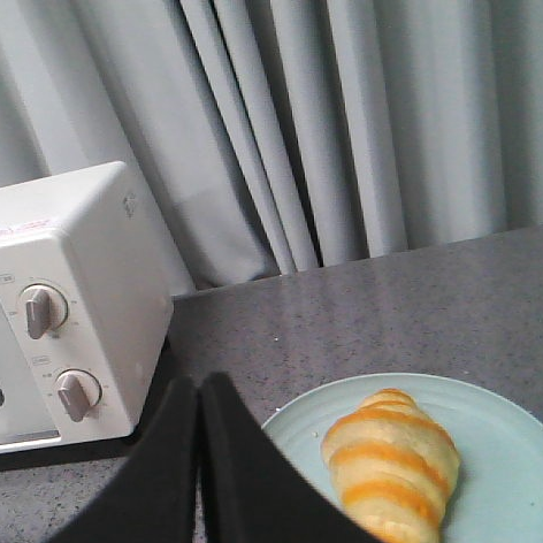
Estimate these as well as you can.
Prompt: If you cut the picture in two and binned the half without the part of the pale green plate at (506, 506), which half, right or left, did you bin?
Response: left

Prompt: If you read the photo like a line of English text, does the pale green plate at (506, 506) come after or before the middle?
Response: after

